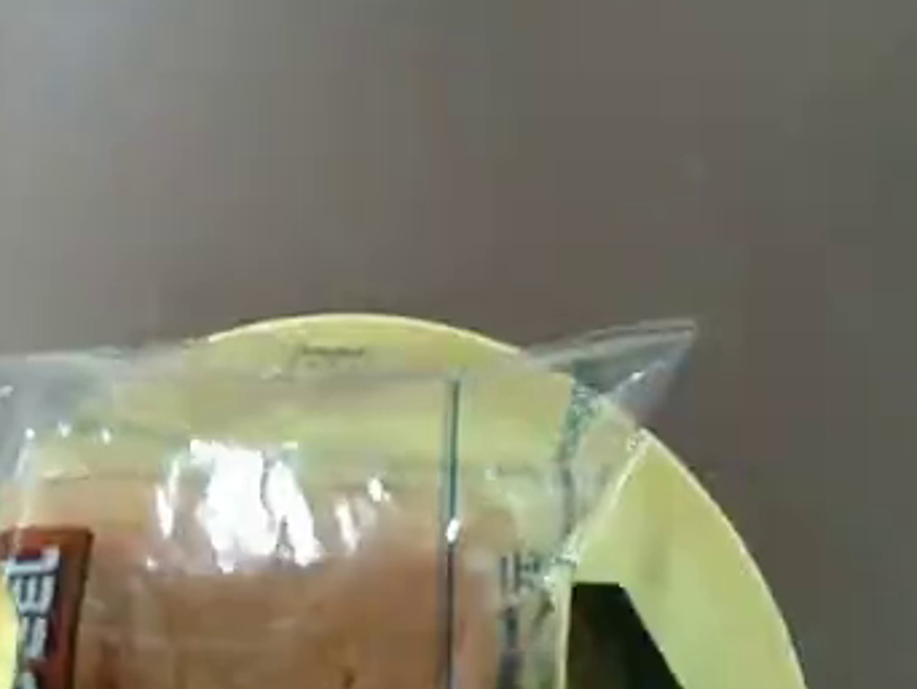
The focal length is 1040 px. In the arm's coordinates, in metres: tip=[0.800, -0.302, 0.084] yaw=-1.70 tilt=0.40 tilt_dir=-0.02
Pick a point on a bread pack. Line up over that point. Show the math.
Bread pack: at (264, 647)
Where the gripper would land: (268, 596)
Offset right in the image ≈ 0.000 m
Offset up in the image ≈ -0.007 m
Image right, in the arm's axes = (cos(yaw), sin(yaw)) = (cos(-1.70), sin(-1.70)) = (-0.129, -0.992)
Image up, in the arm's axes = (-sin(yaw), cos(yaw)) = (0.992, -0.129)
Move = offset right × image right + offset up × image up = 0.000 × (-0.129, -0.992) + (-0.007) × (0.992, -0.129) = (-0.007, 0.001) m
New position = tip + move = (0.800, -0.302) + (-0.007, 0.001) = (0.793, -0.301) m
Distance to move = √((-0.007)² + 0.001²) = 0.007 m
Lined up to begin with (within 0.02 m)? 0.007 < 0.02, so yes
